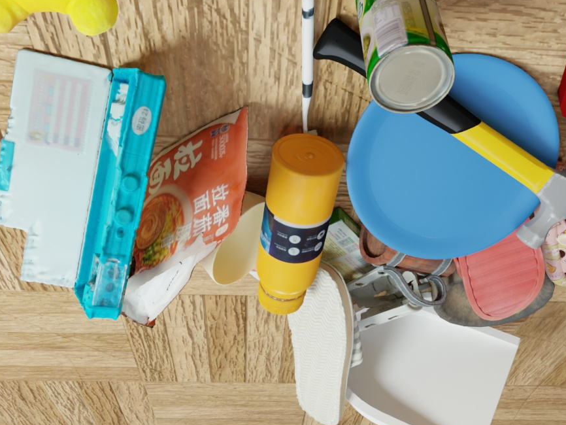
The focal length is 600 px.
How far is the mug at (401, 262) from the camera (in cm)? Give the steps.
Edge pixels: (359, 237), (454, 272)
Actual span across the line of sight: about 12.8 cm
Span in the image = sqrt((454 - 359)^2 + (272 - 237)^2) = 101 px
Distance from the camera = focal length * actual span / span in the image = 600 * 12.8 / 101 = 76.0 cm
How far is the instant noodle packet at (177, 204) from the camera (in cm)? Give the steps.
Edge pixels: (246, 107), (131, 319)
Actual span across the line of sight: about 25.5 cm
Span in the image = sqrt((246 - 131)^2 + (319 - 107)^2) = 241 px
Distance from the camera = focal length * actual span / span in the image = 600 * 25.5 / 241 = 63.5 cm
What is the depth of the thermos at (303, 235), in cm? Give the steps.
Edge pixels: (311, 134), (284, 315)
Actual span across the line of sight: about 21.2 cm
Span in the image = sqrt((311 - 284)^2 + (315 - 134)^2) = 183 px
Distance from the camera = focal length * actual span / span in the image = 600 * 21.2 / 183 = 69.5 cm
